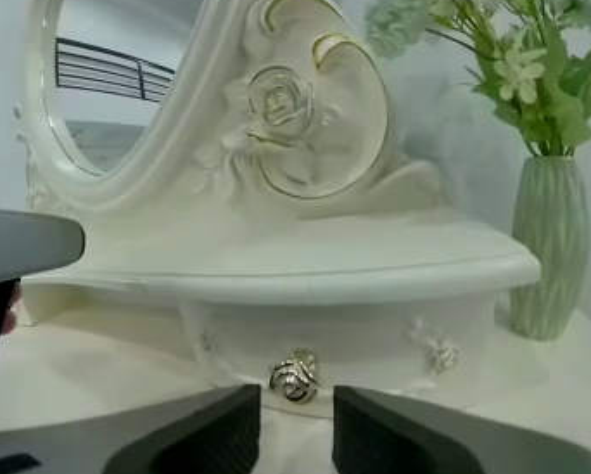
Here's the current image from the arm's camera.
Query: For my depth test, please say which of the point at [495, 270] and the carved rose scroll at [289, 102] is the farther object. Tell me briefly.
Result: The carved rose scroll at [289, 102], by depth.
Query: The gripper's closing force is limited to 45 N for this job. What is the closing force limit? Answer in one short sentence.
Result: The closing force limit is 45 N.
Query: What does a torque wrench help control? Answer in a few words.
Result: How tightly a bolt is turned
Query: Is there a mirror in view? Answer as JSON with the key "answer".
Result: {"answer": "yes"}
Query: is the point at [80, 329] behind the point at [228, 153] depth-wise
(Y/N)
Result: Y
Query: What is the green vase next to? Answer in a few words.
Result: A white dresser's raised drawer section
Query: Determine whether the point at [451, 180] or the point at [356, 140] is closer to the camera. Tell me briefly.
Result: Should be the point at [356, 140].
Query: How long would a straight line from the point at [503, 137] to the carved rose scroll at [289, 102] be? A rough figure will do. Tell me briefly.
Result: Straight line: 202 millimetres.
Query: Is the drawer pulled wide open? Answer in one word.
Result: No
